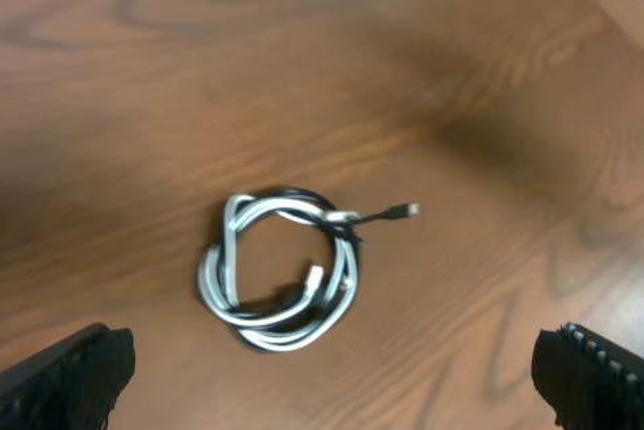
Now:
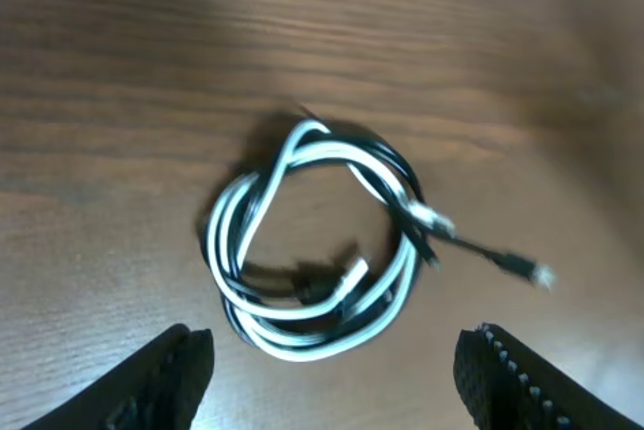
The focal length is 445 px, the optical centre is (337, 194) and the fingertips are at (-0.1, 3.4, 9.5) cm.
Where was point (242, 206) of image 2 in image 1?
[215, 268]
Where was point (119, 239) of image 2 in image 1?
[149, 324]
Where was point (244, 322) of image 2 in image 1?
[252, 338]
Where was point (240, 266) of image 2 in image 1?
[235, 305]
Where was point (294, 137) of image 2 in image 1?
[229, 211]
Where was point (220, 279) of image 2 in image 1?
[222, 314]
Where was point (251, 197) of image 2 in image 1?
[219, 260]
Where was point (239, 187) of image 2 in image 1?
[207, 257]
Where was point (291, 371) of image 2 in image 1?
[302, 360]
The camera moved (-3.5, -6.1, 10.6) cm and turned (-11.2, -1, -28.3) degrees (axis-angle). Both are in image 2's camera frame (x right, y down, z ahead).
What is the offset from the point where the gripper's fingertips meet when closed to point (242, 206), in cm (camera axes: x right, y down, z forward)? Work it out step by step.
Same point in image 1: (215, 268)
Lens distortion: small
Corrected for the turn = (215, 268) rotated by (11.2, 1, 28.3) degrees = (224, 119)
Disparity in y = 119 − 206 = -87 px
Pixels from centre = 119 − 194 = -75 px
Depth = (focal length × move down − pixels from centre × move ahead) / disparity = (445 × (-6.1) − (-75) × 10.6) / (-87) = (-2714.5 − (-795)) / (-87) = -1919.5 / (-87) = 22.1 cm
Right of the camera = (x − centre x) × depth / focal length = (242 − 337) × 22.1 / 445 = -4.7 cm
Down from the camera = (y − centre y) × depth / focal length = (206 − 194) × 22.1 / 445 = 0.6 cm
Offset = (right, down, depth) − fingertips = (-4.7, 0.6, 22.1) − (-0.1, 3.4, 9.5) = (-4.6, -2.8, 12.6) cm
Between the fingers? no
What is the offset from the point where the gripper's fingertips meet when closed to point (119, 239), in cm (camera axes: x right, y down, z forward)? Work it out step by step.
Same point in image 1: (149, 324)
Lens distortion: small
Corrected for the turn = (149, 324) rotated by (11.2, 1, 28.3) degrees = (143, 138)
Disparity in y = 138 − 239 = -101 px
Pixels from centre = 138 − 194 = -56 px
Depth = (focal length × move down − pixels from centre × move ahead) / disparity = (445 × (-6.1) − (-56) × 10.6) / (-101) = (-2714.5 − (-593.6)) / (-101) = -2120.9 / (-101) = 21.0 cm
Right of the camera = (x − centre x) × depth / focal length = (119 − 337) × 21.0 / 445 = -10.3 cm
Down from the camera = (y − centre y) × depth / focal length = (239 − 194) × 21.0 / 445 = 2.1 cm
Offset = (right, down, depth) − fingertips = (-10.3, 2.1, 21.0) − (-0.1, 3.4, 9.5) = (-10.2, -1.3, 11.5) cm
Between the fingers? no
